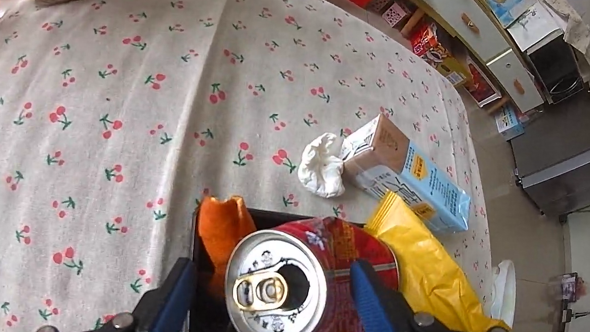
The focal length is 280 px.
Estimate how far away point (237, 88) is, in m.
0.19
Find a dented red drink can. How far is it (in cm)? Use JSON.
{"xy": [283, 284], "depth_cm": 9.1}
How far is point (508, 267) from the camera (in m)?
0.31
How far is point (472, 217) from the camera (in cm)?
28.5
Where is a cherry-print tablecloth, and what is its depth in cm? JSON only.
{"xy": [100, 133], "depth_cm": 14.3}
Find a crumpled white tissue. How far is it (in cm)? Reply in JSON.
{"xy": [320, 170], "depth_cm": 18.7}
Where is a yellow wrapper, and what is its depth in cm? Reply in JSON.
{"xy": [426, 267], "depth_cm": 14.0}
